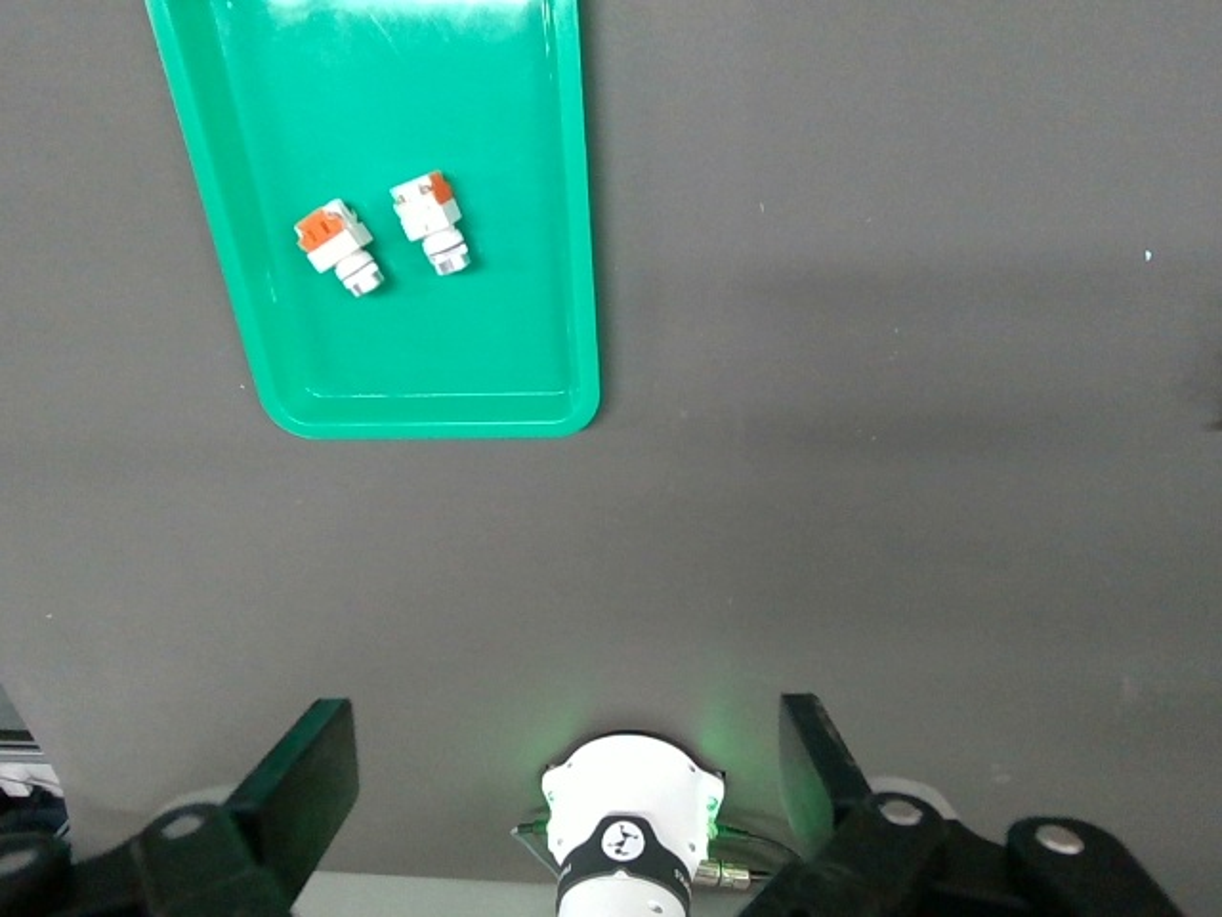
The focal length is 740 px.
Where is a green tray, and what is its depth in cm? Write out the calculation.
Location: (312, 104)
Edge pixels: (211, 224), (587, 207)
Size in pixels = sqrt((587 - 211)^2 + (224 - 207)^2) = 376 px
Actual size ≈ 26.0 cm
Distance from the camera = focal length * actual size / size in pixels = 740 * 26.0 / 376 = 51.2 cm
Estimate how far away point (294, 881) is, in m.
0.123
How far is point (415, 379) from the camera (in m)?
0.581
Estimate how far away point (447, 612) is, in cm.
69.2
